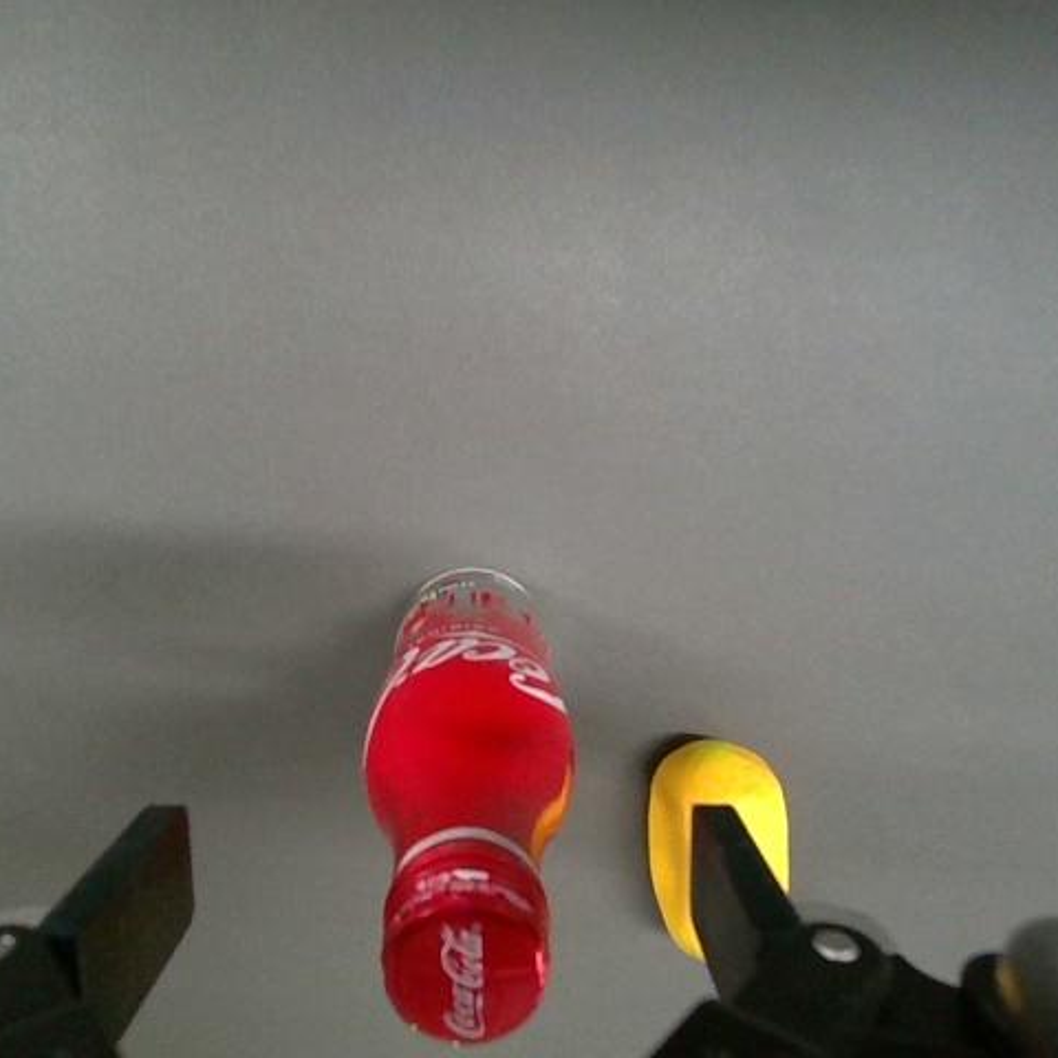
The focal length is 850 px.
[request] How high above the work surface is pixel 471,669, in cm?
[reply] ~11.1 centimeters.
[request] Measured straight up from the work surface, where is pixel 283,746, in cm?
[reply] ~0.0 centimeters.
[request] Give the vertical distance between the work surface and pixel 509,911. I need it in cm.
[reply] ~18.0 centimeters.
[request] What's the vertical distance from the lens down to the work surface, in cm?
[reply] ~29.8 centimeters.
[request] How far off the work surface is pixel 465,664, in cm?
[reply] ~10.8 centimeters.
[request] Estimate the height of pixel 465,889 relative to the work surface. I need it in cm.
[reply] ~17.8 centimeters.
